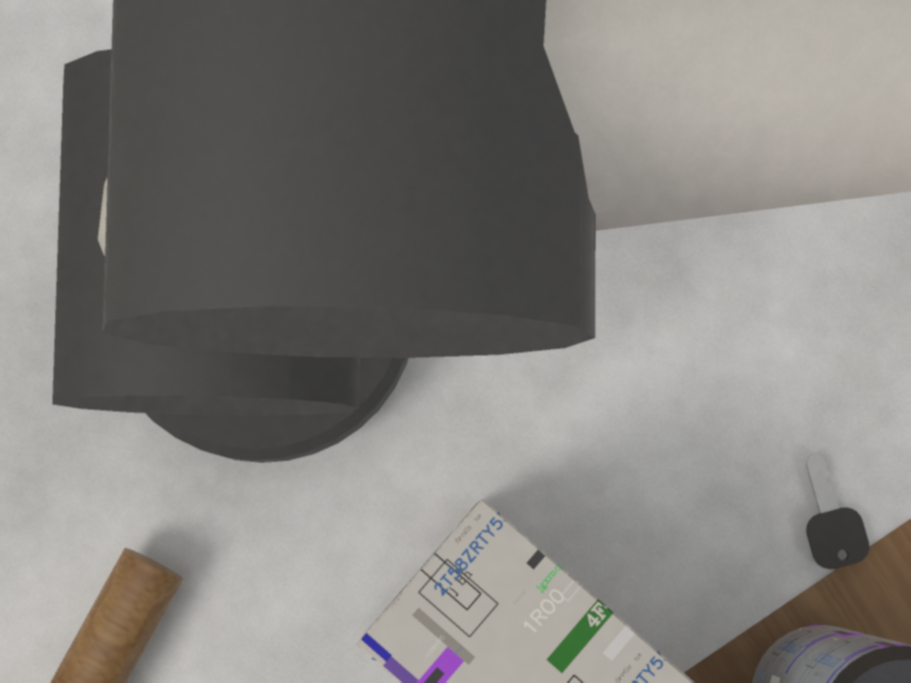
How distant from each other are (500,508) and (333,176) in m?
0.43

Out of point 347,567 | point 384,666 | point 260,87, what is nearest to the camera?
point 260,87

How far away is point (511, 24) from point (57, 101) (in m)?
0.45

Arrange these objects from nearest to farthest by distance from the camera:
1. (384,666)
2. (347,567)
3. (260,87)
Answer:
(260,87), (384,666), (347,567)

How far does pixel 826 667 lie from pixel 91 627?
266 millimetres

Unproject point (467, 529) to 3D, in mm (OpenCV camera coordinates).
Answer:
(4, 62, 619)

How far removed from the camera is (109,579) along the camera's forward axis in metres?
0.69

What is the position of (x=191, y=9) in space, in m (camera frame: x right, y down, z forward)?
(-0.043, -0.054, 0.306)

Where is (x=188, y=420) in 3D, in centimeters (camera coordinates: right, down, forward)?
(-9.7, 2.9, 68.1)

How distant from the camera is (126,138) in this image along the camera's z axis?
12.49 inches

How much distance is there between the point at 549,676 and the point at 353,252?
345 millimetres

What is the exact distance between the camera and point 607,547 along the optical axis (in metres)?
0.71

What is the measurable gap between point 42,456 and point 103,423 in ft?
0.09

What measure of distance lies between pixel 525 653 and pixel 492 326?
12.33 inches

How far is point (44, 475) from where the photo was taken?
713 millimetres

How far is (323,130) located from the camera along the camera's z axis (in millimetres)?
297

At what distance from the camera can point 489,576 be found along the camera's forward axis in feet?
2.02

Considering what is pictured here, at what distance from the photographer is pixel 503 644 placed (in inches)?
24.21

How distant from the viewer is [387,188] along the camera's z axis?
29.6cm

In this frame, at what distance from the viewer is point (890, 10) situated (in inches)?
12.92

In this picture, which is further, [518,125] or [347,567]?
[347,567]

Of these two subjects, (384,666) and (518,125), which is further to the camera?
(384,666)

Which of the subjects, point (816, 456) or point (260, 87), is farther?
point (816, 456)
